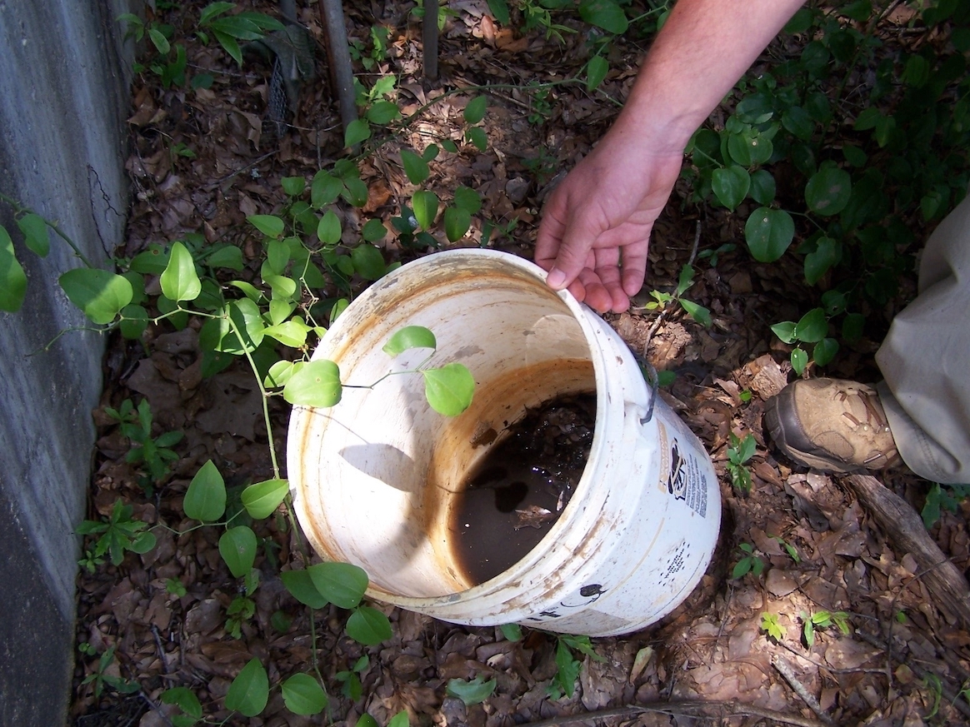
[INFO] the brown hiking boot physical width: 94 millimeters
